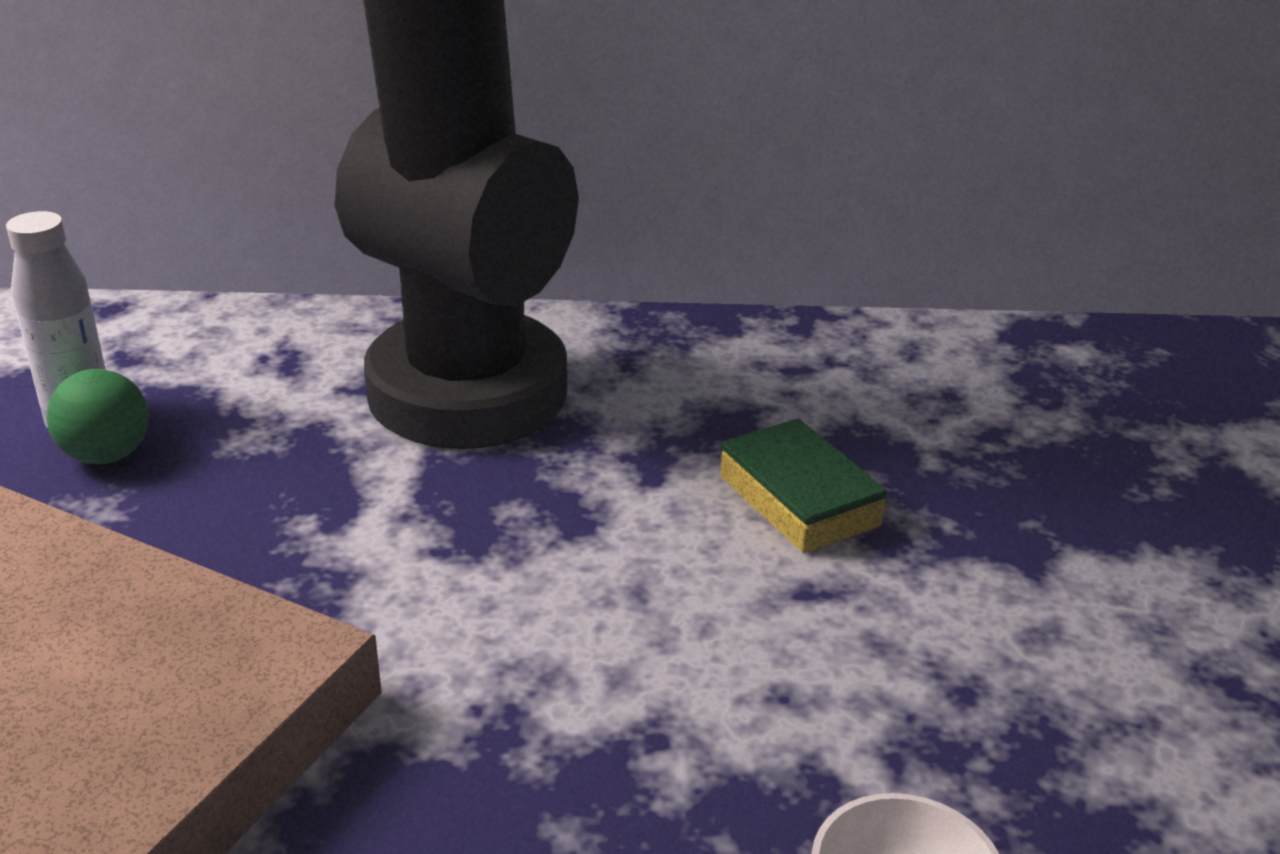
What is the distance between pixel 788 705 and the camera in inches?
26.25

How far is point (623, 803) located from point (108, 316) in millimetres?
579

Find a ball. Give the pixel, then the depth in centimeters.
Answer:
(97,416), 79.0 centimeters

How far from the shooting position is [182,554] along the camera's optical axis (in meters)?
0.75

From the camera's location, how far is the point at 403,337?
0.89m

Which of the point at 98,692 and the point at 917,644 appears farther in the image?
the point at 917,644

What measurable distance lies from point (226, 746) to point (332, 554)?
18.5 centimetres

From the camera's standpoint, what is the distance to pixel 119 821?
0.55 meters

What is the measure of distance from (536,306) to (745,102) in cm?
21.2

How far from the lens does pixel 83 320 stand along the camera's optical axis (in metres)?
0.82

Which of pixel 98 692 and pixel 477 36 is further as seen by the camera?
pixel 477 36

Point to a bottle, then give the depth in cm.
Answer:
[51,304], 80.4 cm

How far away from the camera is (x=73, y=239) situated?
99.2 centimetres

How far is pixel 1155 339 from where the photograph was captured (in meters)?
0.99

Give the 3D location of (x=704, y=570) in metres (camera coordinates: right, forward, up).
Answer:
(0.035, 0.753, -0.079)

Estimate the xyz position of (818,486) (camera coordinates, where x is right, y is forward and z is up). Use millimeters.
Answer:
(101, 777, -34)

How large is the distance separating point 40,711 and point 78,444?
0.771 feet

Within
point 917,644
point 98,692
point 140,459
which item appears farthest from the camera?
point 140,459

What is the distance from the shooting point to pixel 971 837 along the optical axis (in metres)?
0.58
